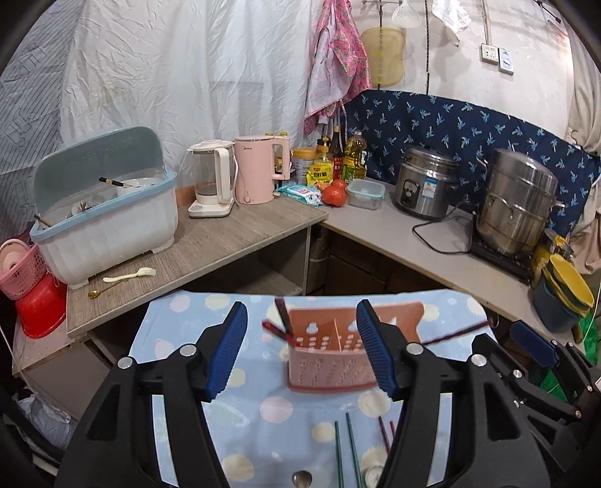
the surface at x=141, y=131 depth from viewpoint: 43.5 centimetres
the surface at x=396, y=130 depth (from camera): 101.0 centimetres
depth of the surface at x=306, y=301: 47.6 centimetres
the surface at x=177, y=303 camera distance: 42.2 centimetres
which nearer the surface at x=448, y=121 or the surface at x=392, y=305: the surface at x=392, y=305
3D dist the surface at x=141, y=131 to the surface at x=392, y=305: 66.3 centimetres
